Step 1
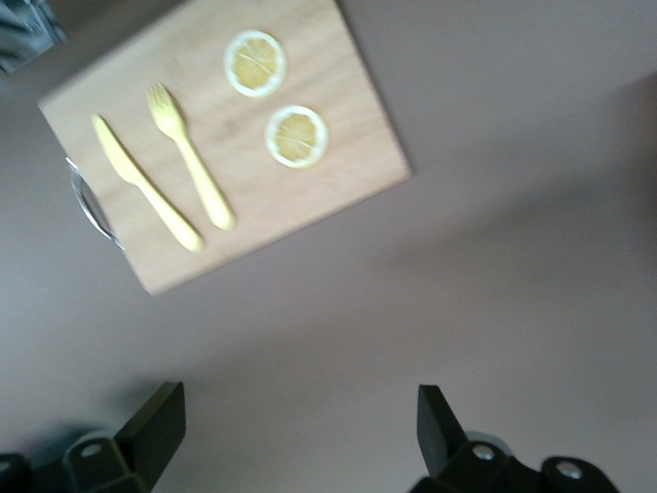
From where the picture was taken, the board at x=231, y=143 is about 406 millimeters away.
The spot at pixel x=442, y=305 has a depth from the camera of 430 millimeters.
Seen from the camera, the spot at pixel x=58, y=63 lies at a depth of 424 millimeters.
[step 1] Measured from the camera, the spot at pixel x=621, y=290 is 396 millimeters away.
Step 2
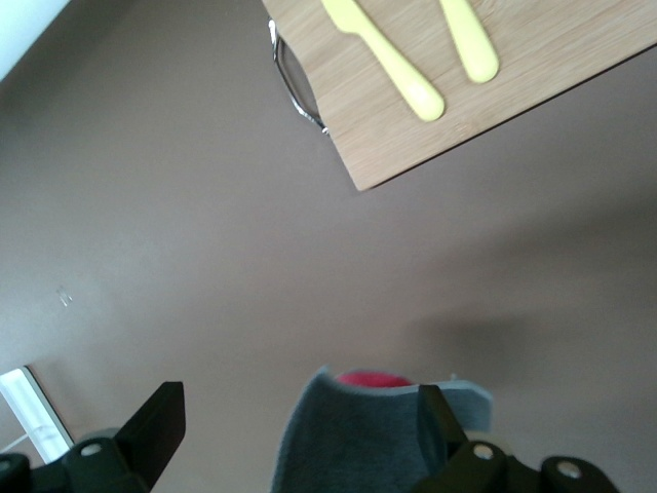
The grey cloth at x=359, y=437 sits 171 millimeters from the camera.
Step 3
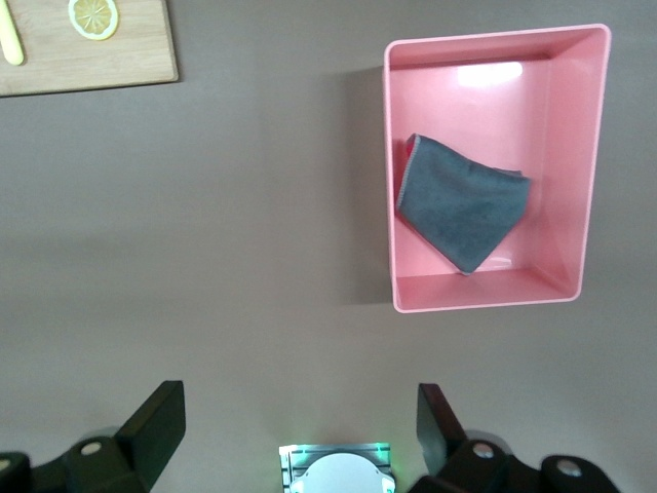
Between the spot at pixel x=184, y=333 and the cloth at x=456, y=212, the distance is 457 millimeters.
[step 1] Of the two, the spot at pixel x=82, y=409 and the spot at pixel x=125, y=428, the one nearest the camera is the spot at pixel x=125, y=428.
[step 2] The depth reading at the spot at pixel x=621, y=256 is 313 millimeters.
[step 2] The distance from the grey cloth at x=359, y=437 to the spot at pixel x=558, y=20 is 302 millimeters.
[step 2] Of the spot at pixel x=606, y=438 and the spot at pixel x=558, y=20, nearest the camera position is the spot at pixel x=558, y=20.
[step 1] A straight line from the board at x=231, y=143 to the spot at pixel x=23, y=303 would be 369 millimeters long.
